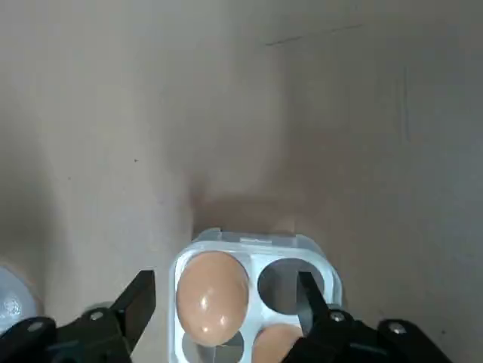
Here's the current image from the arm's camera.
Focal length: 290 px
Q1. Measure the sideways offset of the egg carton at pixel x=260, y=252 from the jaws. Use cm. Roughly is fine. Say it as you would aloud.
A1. Right: two centimetres

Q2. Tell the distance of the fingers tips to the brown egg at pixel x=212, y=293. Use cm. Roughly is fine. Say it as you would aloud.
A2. One centimetre

